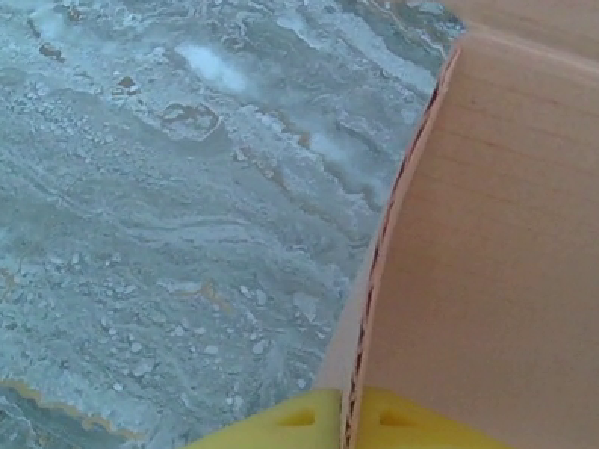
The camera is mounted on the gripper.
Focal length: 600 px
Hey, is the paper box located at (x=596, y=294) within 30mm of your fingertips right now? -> No.
